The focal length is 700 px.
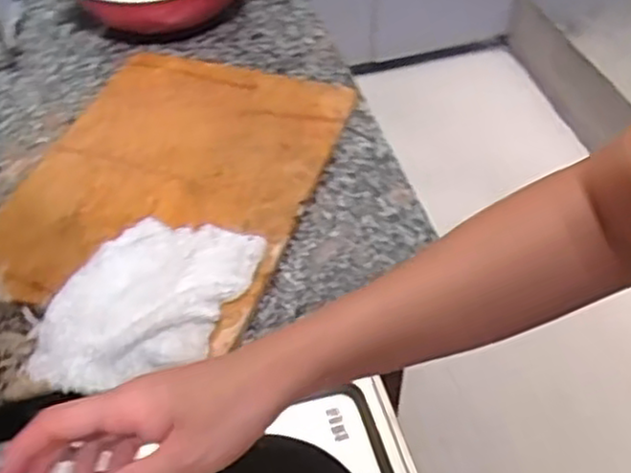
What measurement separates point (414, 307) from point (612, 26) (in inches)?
64.95

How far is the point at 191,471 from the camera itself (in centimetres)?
32.1

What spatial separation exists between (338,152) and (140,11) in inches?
12.52

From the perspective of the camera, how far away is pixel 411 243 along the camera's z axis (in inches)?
26.98

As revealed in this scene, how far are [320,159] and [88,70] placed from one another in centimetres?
35.8

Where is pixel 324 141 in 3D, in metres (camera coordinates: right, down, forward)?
(0.007, -0.102, 0.754)

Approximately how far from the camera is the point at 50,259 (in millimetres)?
652

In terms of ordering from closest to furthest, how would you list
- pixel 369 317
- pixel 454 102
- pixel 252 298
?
pixel 369 317, pixel 252 298, pixel 454 102

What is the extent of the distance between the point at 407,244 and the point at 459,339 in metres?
0.302

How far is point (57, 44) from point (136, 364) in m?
0.529

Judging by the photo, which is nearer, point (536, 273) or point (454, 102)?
point (536, 273)

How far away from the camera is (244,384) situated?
33.4 cm

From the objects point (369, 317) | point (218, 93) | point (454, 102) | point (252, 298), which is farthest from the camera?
point (454, 102)

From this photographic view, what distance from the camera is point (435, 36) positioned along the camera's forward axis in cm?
202.6

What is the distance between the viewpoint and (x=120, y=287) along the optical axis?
61.7 cm

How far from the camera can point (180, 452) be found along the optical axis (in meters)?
0.321

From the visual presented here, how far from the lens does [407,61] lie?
2064 mm

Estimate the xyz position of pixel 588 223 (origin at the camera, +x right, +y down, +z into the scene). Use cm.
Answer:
(14.3, -0.7, 38.2)

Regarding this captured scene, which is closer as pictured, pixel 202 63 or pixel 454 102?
pixel 202 63

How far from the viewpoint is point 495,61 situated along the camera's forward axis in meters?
2.038

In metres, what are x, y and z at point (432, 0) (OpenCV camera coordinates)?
(0.313, -0.644, 1.940)

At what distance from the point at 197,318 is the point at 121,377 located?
8.2 centimetres

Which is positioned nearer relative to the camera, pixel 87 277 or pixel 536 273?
pixel 536 273
